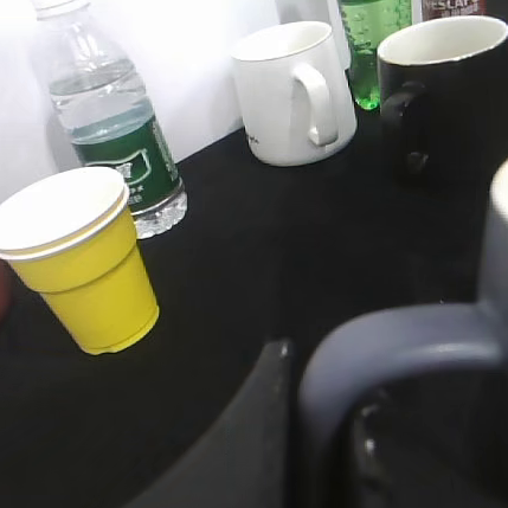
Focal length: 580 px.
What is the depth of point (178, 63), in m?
0.476
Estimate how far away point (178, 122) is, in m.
0.488
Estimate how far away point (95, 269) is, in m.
0.283
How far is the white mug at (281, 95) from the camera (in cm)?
44.5
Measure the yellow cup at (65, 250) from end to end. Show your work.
True size ~ 9.9 cm
Opposite edges: (46, 177), (92, 354)
Size in pixels = sqrt((92 - 46)**2 + (354 - 177)**2) = 183 px
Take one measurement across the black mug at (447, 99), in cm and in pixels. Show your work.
True size ~ 10.9 cm
Opposite edges: (442, 18), (453, 180)
Size in pixels = sqrt((453 - 442)**2 + (180 - 18)**2) = 162 px
